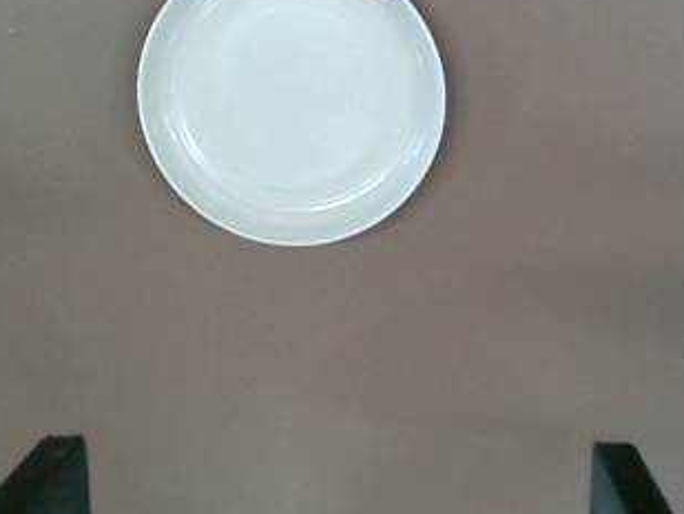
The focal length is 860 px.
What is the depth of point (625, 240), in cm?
60.4
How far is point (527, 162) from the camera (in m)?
0.590
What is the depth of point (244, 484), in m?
0.656
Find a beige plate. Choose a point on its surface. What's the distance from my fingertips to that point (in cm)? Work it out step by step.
Where the fingertips would meet: at (347, 461), depth ≈ 16.4 cm
Beige plate: at (291, 94), depth ≈ 57.4 cm
Forward = object depth − fingertip depth = 57.4 − 16.4 = 41.0 cm
Right of the fingertips ≈ -6.5 cm
Down from the fingertips ≈ -9.7 cm
Straight-line distance = √(forward² + right² + down²) = √(41.0² + (-6.5)² + (-9.7)²) = 42.6 cm
